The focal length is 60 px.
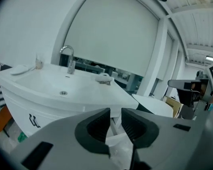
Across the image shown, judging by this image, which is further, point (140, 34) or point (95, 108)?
point (140, 34)

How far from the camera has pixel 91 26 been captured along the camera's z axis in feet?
1.88

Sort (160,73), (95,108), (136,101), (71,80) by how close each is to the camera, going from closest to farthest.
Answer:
(95,108) < (136,101) < (71,80) < (160,73)

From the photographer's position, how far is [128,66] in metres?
0.93

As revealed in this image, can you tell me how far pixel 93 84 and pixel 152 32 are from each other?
1.51 m

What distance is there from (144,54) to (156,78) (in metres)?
1.10

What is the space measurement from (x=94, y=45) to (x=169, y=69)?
6.990ft

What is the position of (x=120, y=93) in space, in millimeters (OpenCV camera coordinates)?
(102, 66, 443)

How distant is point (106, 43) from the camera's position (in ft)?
2.32

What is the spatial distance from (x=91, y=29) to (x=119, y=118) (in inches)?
39.71

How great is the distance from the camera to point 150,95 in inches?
62.04

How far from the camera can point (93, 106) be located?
0.849ft

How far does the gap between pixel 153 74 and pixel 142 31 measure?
2.822 feet

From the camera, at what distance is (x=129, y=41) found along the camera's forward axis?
29.95 inches

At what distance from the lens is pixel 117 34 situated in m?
0.68

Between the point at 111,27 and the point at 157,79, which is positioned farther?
the point at 157,79

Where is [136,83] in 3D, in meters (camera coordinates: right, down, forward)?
(0.793, -0.028, 1.485)

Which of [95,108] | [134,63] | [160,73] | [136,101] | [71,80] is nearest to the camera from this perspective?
[95,108]

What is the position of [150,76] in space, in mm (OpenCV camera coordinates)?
(857, -150, 989)

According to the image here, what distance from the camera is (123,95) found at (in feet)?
1.37

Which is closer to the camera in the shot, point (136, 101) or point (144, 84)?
point (136, 101)

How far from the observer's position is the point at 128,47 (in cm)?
79.2

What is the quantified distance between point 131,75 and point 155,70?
24.47 inches
